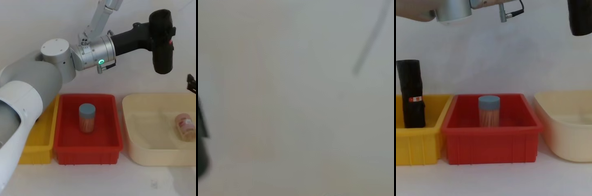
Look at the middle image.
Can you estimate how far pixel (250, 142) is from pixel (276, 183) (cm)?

Looks like 5.4 centimetres.

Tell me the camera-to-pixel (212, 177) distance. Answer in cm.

It's roughly 36.8 centimetres from the lens.

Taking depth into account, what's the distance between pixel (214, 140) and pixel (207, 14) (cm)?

Best guess: 12.9 centimetres.

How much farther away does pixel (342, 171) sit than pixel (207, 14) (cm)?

Roughly 4.7 centimetres.

